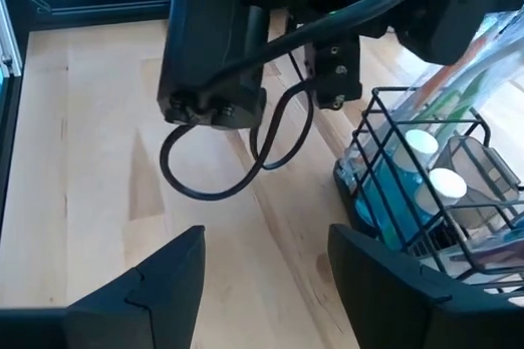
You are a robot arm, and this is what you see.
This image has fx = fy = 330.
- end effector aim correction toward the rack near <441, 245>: 11.4cm right and 5.3cm down
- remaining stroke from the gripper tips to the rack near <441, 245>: 7.8cm
